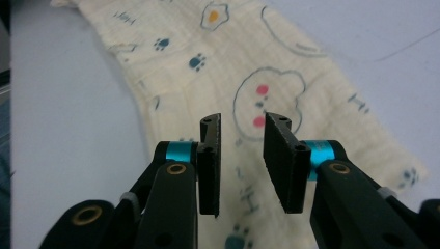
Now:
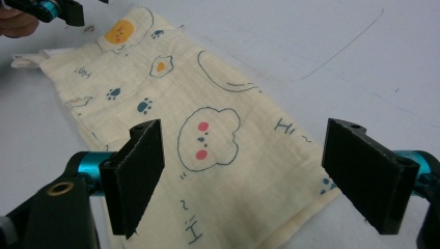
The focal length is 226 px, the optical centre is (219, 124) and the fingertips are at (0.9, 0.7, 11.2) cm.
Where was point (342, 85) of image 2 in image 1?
[425, 75]
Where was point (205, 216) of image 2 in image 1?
[262, 188]
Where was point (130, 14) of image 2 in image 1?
out of view
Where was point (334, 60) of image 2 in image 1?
[417, 46]
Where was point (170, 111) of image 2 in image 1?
[225, 70]
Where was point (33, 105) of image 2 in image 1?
[72, 44]
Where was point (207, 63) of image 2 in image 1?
[272, 20]
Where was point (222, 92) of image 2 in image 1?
[288, 54]
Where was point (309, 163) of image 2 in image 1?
[387, 148]
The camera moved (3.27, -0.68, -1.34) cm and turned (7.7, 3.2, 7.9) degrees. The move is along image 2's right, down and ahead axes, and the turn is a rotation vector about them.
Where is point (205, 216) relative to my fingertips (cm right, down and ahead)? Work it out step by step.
Same point in image 1: (262, 188)
Lens distortion: small
With the camera's turn undone = (262, 188) rotated by (-7.7, -3.2, -7.9) degrees = (262, 215)
Parallax in x = 262 − 205 = 57 px
Pixels from centre = 262 − 219 = 43 px
Depth = (focal length × move right − pixels from centre × move ahead) ÷ parallax = (226 × 3.27 − 43 × (-1.34)) ÷ 57 = (739.02 − (-57.62)) ÷ 57 = 796.64 ÷ 57 = 14.0 cm
Right of the camera = (x − centre x) × depth ÷ focal length = (205 − 219) × 14.0 ÷ 226 = -0.9 cm
Down from the camera = (y − centre y) × depth ÷ focal length = (216 − 124) × 14.0 ÷ 226 = 5.7 cm
From the fingertips = (right, down, depth) − fingertips = (-0.9, 5.7, 14.0) − (0.9, 0.7, 11.2) = (-1.8, 5.0, 2.8) cm
Between the fingers? no
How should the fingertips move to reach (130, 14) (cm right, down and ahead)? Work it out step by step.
Same point in image 1: out of view, so can't triangulate
Depth by eye ≈ 28.1 cm
Right of the camera ≈ -11.2 cm
Down from the camera ≈ -13.8 cm
From the fingertips = (right, down, depth) − fingertips = (-11.2, -13.8, 28.1) − (0.9, 0.7, 11.2) = (-12.1, -14.5, 16.9) cm
Between the fingers? no
